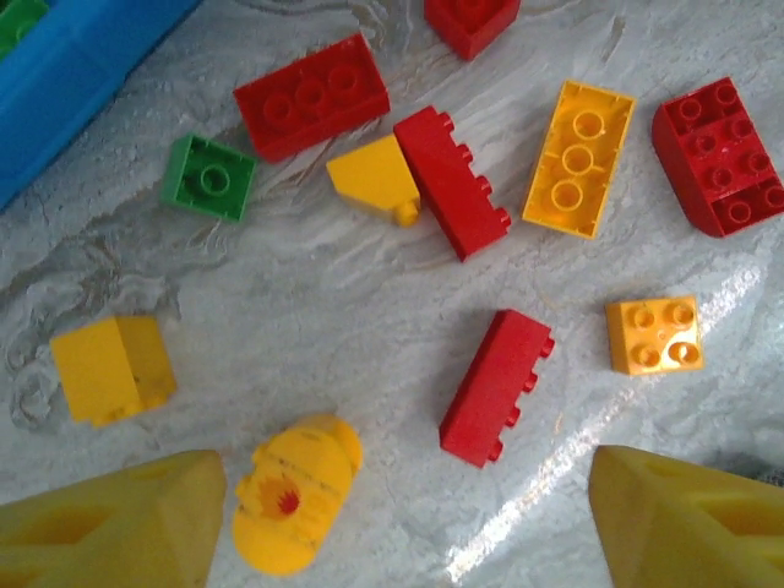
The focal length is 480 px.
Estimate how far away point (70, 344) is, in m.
0.206
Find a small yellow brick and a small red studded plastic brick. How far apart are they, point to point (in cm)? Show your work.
Small yellow brick: pixel (654, 333), depth ≈ 20.2 cm
Small red studded plastic brick: pixel (325, 94), depth ≈ 21.5 cm
Gap in the image plane ≈ 17.7 cm
Depth gap = 21.5 - 20.2 = 1.3 cm
Distance = sqrt(gap in the image plane^2 + depth gap^2) = sqrt(17.7^2 + 1.3^2) = 17.7 cm
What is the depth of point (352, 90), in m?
0.213
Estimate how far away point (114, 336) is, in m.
0.204
